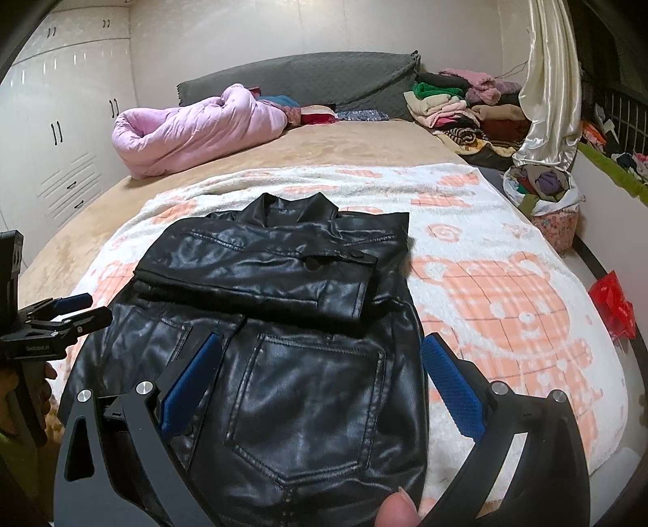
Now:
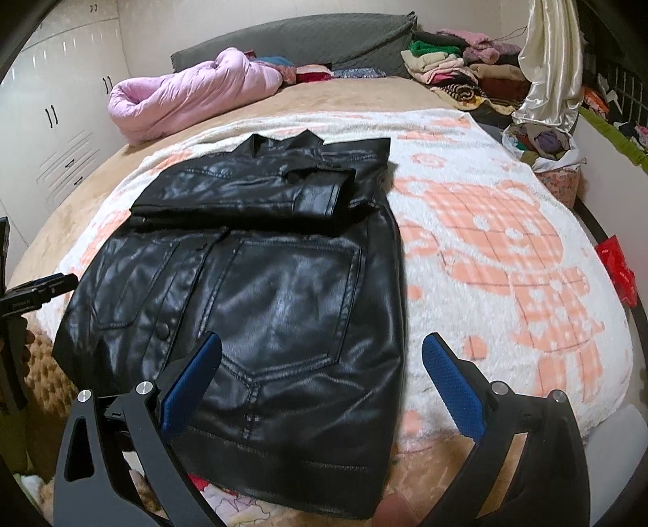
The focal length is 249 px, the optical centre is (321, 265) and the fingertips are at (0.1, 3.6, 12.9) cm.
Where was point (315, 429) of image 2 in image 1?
[349, 522]
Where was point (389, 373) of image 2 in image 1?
[413, 477]
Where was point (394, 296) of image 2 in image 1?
[420, 405]
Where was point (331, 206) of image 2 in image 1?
[358, 308]
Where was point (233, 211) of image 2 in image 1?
[250, 301]
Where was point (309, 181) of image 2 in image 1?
[332, 275]
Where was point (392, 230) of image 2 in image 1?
[417, 332]
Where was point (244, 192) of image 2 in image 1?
[259, 275]
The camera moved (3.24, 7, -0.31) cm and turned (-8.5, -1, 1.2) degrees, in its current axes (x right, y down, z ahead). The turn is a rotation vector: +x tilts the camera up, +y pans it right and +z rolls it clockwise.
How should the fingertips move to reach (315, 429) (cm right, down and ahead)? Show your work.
Same point in image 1: (349, 522)
Lens distortion: too large to triangulate
Estimated depth ≈ 14.7 cm
Right of the camera ≈ -0.4 cm
Down from the camera ≈ 11.5 cm
From the fingertips = (right, down, depth) − fingertips = (-0.4, 11.5, 14.7) − (0.1, 3.6, 12.9) = (-0.5, 7.9, 1.8) cm
Between the fingers? no
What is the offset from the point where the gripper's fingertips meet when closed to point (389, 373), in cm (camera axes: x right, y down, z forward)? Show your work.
Same point in image 1: (413, 477)
Lens distortion: too large to triangulate
Estimated depth ≈ 16.3 cm
Right of the camera ≈ 4.8 cm
Down from the camera ≈ 7.8 cm
From the fingertips = (right, down, depth) − fingertips = (4.8, 7.8, 16.3) − (0.1, 3.6, 12.9) = (4.7, 4.2, 3.4) cm
Between the fingers? no
